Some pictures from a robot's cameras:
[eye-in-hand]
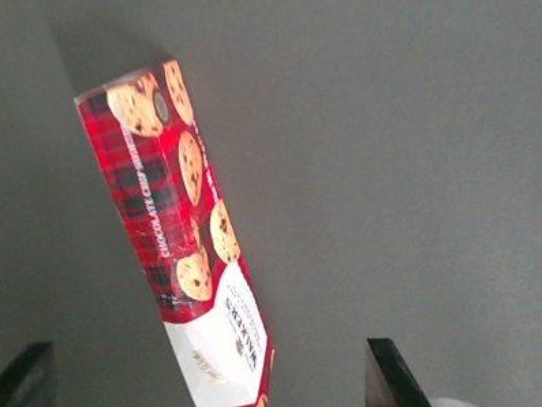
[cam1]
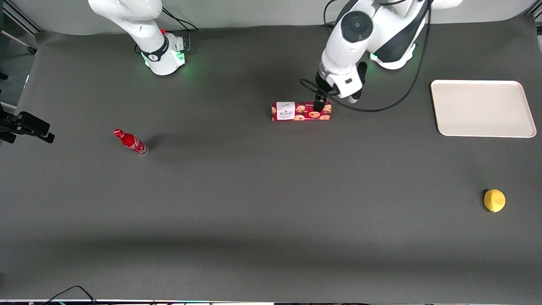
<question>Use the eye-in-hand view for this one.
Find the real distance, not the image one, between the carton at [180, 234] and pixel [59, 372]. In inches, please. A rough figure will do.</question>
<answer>9</answer>
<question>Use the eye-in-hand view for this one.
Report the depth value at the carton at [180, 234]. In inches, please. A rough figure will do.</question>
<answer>12</answer>
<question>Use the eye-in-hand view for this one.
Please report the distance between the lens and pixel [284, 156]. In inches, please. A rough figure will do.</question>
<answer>15</answer>
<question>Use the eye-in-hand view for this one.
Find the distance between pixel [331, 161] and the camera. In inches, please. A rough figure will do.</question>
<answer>15</answer>
